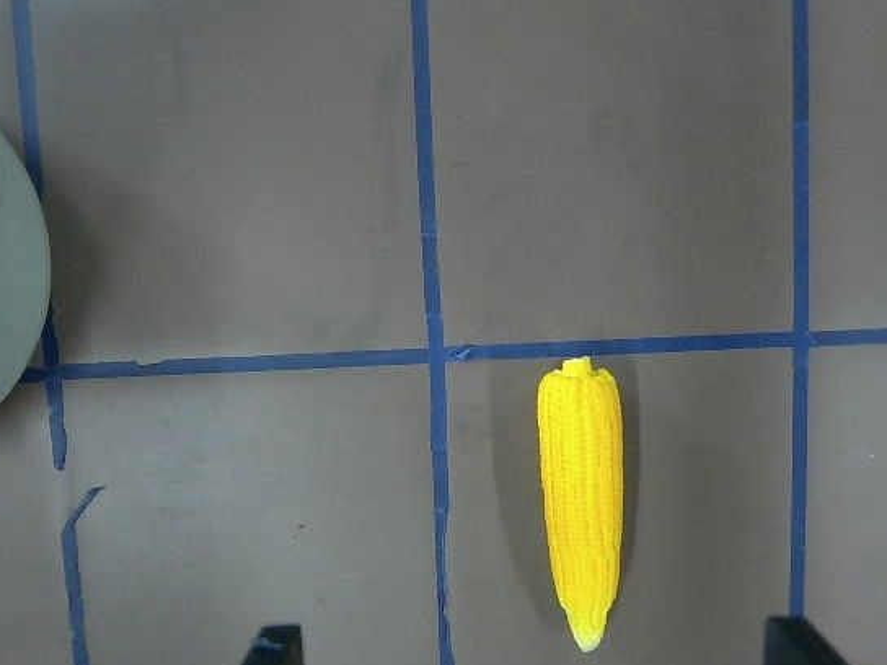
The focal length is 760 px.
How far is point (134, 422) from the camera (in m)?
0.48
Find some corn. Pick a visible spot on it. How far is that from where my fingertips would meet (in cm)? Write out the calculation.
Where the fingertips would meet: pixel (529, 638), depth ≈ 16.0 cm
Corn: pixel (582, 501), depth ≈ 45.4 cm
Ahead = object depth − fingertip depth = 45.4 − 16.0 = 29.4 cm
Right of the fingertips ≈ 5.4 cm
Down from the fingertips ≈ 2.3 cm
Total distance = √(ahead² + right² + down²) = √(29.4² + 5.4² + 2.3²) = 30.0 cm
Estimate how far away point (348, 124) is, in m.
0.47
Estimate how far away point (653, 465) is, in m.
0.50
